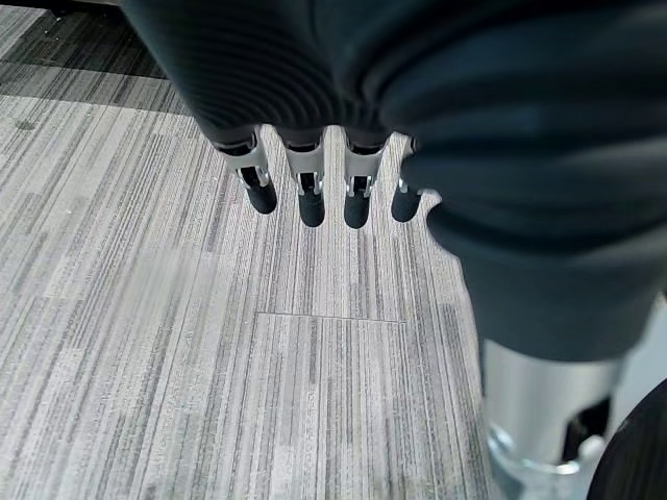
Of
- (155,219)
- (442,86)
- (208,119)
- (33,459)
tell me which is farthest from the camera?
(155,219)

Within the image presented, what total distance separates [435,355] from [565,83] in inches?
24.93

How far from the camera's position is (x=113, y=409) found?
50.4cm

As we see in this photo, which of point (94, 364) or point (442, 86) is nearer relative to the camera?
point (442, 86)

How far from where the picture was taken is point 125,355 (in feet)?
1.77

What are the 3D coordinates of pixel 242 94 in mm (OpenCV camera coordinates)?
(-20, -35, 65)

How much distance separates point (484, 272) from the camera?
62 millimetres

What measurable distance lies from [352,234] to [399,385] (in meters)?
0.33

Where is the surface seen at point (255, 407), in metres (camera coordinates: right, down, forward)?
(-0.137, 0.224, 0.536)

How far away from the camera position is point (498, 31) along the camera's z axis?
39mm

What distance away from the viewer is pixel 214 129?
0.274 ft

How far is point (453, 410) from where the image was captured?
0.58 meters

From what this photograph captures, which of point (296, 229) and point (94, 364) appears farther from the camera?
point (296, 229)

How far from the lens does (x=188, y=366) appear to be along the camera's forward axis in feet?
1.80

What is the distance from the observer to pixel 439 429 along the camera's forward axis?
56.6 cm

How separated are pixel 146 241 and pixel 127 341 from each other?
19.7 centimetres

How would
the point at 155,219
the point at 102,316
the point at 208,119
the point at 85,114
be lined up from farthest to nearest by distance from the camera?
1. the point at 85,114
2. the point at 155,219
3. the point at 102,316
4. the point at 208,119

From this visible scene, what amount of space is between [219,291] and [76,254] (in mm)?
266

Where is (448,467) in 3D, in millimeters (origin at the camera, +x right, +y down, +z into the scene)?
(179, 324, 541)

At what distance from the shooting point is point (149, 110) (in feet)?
2.59

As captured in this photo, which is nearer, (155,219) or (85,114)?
(155,219)

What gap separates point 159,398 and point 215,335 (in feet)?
0.40

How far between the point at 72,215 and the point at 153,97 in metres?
0.37
